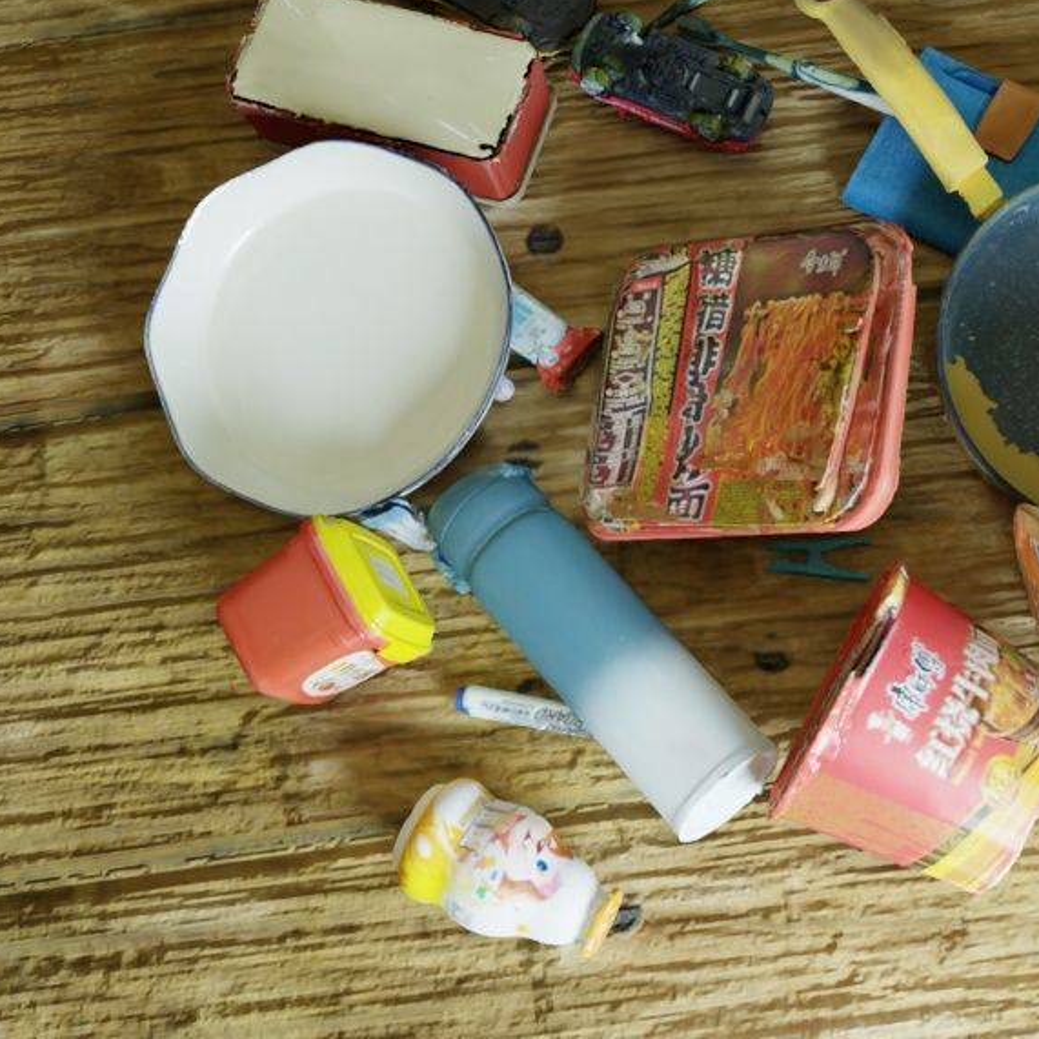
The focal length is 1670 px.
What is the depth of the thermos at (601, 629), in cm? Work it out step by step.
Opposite edges: (453, 486), (742, 809)
Real size across the line of sight ≈ 21.8 cm
Apparent size = √((742 - 453)² + (809 - 486)²) = 433 px
Distance from the camera = focal length · real size / apparent size = 1670 · 21.8 / 433 = 84.1 cm
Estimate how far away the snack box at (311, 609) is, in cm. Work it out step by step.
Opposite edges: (236, 655), (404, 565)
Real size across the line of sight ≈ 9.7 cm
Apparent size = √((404 - 236)² + (655 - 565)²) = 191 px
Distance from the camera = focal length · real size / apparent size = 1670 · 9.7 / 191 = 84.8 cm
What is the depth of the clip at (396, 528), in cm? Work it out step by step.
Opposite edges: (362, 512), (434, 548)
Real size across the line of sight ≈ 4.3 cm
Apparent size = √((434 - 362)² + (548 - 512)²) = 80 px
Distance from the camera = focal length · real size / apparent size = 1670 · 4.3 / 80 = 89.8 cm
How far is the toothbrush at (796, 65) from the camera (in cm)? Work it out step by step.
Opposite edges: (676, 21), (886, 104)
Real size across the line of sight ≈ 13.0 cm
Apparent size = √((886 - 676)² + (104 - 21)²) = 226 px
Distance from the camera = focal length · real size / apparent size = 1670 · 13.0 / 226 = 96.1 cm
